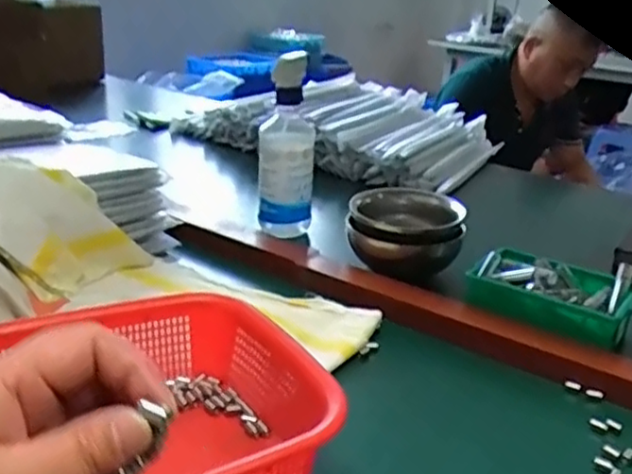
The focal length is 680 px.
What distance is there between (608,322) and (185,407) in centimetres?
37.3

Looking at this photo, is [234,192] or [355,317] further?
[234,192]

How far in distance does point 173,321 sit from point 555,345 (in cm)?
36.1

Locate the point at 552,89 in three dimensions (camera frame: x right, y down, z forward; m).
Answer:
(0.636, -0.398, 1.825)

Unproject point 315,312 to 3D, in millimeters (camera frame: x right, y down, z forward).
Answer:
(-1, 74, 666)

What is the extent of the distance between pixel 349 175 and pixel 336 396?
29.09 inches

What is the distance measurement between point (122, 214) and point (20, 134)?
19.1 cm

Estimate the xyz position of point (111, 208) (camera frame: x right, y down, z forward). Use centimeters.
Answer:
(-22.3, -3.1, 73.9)

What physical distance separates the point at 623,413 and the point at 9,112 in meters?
0.79

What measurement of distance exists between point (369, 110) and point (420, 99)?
0.15 meters

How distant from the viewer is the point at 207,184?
4.156 feet

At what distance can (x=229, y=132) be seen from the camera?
1233 mm

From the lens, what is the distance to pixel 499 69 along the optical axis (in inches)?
71.48

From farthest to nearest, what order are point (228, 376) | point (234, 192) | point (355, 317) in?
point (234, 192)
point (355, 317)
point (228, 376)

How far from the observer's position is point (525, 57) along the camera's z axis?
1793mm

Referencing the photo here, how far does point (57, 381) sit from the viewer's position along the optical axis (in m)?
0.24

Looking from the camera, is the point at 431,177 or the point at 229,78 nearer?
the point at 431,177

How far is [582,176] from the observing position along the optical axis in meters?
2.04

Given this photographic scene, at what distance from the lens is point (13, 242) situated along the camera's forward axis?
0.65m

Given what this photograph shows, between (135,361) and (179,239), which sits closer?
(135,361)

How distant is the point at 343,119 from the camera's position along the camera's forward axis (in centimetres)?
117.5

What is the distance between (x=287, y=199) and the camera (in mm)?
841

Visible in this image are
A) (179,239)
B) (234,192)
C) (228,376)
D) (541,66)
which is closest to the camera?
(228,376)
